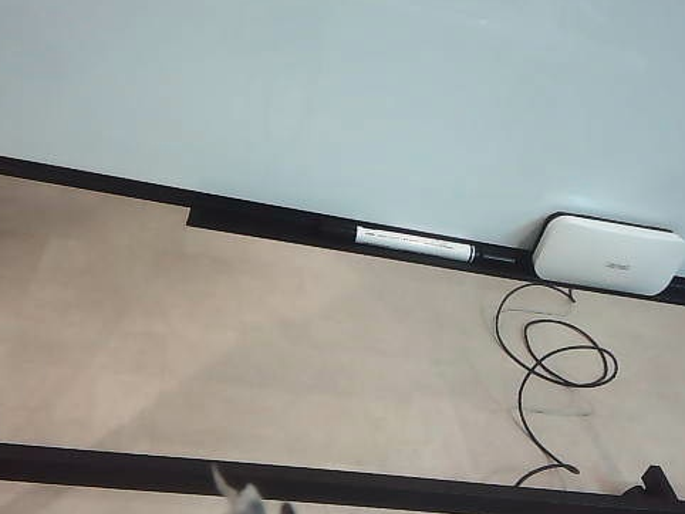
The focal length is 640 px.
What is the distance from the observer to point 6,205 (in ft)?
5.27

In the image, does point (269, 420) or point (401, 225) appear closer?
point (401, 225)

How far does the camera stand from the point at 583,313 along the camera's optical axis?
1809 millimetres

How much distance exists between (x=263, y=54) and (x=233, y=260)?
1.20m

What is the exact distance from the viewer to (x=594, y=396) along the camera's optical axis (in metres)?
1.52

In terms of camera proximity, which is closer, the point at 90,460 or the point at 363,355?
the point at 90,460

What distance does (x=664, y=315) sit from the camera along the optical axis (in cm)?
189.4

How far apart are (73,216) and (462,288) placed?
103.8cm

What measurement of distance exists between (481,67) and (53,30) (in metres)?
0.31

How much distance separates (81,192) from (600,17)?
5.035ft

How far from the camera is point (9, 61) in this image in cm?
45.8

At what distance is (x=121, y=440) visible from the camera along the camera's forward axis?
1.12m

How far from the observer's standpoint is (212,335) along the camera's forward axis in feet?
4.57

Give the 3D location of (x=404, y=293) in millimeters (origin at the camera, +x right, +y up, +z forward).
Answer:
(162, -95, 1691)

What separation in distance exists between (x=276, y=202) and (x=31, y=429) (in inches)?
32.01

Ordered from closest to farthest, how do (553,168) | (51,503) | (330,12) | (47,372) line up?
(330,12) < (553,168) < (51,503) < (47,372)

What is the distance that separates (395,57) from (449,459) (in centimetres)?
96.9

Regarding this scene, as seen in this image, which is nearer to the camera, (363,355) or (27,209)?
(363,355)

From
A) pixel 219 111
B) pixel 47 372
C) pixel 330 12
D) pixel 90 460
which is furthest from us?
pixel 47 372

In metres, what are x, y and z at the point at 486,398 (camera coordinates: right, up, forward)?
(0.319, -0.313, 1.427)

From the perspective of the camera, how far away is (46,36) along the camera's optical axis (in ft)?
1.48

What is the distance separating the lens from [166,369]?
1.28m

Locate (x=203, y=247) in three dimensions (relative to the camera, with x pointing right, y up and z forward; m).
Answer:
(-0.356, 0.024, 1.651)
